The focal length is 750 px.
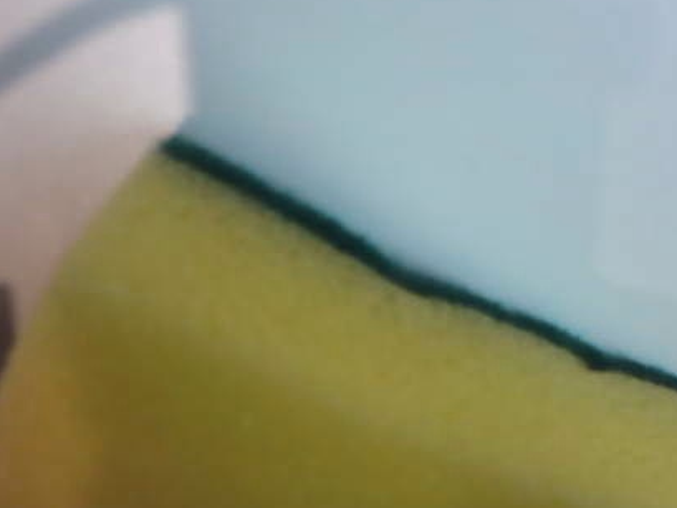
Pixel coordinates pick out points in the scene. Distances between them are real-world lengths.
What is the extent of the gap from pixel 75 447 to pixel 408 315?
0.04m

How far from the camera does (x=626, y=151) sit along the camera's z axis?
8.1 centimetres

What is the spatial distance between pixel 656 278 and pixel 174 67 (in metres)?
0.06

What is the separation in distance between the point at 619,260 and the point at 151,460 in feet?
0.19

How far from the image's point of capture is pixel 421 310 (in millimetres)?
87

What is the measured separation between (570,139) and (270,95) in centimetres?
3.3

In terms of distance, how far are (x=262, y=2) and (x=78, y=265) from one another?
0.03 metres

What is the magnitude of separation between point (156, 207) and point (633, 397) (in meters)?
0.06

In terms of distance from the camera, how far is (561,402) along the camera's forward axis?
85 mm

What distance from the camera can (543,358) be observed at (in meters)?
0.09

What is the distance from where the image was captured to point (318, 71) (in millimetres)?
81

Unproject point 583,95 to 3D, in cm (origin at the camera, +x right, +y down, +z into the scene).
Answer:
(2.7, -1.7, 7.9)

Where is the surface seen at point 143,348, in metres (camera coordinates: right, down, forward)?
(-0.020, 0.010, 0.081)

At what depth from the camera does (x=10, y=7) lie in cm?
8.2

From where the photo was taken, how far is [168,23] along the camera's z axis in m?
0.08

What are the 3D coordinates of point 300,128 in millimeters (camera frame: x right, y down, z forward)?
(-4, -14, 84)

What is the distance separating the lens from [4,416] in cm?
8.5

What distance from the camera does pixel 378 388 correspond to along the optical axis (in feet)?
0.27
